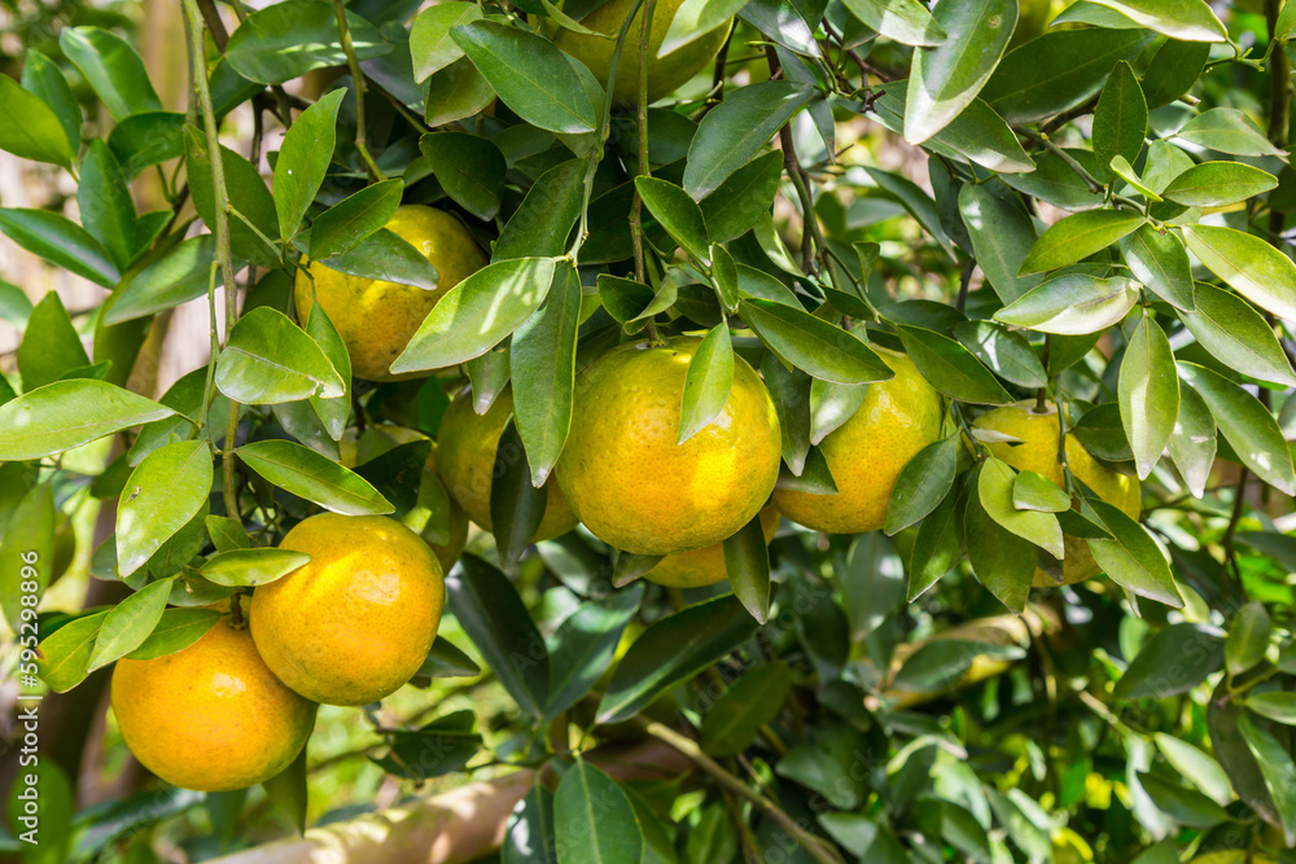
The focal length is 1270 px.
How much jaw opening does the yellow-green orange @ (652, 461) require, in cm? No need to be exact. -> 7 centimetres
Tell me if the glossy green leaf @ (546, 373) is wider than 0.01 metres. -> yes
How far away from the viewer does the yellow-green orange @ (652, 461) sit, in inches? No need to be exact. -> 16 inches
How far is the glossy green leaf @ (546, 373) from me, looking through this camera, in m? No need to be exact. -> 0.40 metres
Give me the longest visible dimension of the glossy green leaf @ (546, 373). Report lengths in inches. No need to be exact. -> 3 inches
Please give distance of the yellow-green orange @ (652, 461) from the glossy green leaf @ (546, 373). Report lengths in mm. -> 45 millimetres
